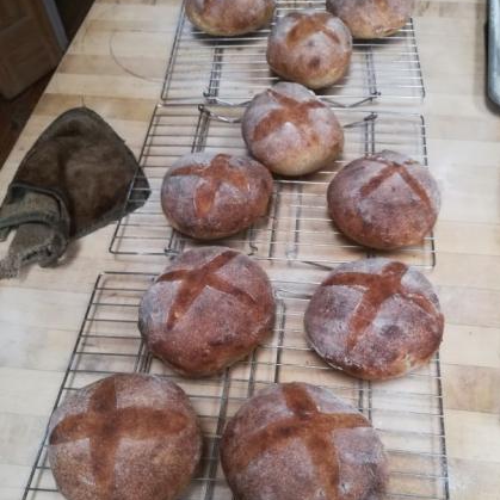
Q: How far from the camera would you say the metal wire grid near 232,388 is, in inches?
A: The metal wire grid near 232,388 sits about 33.2 in away.
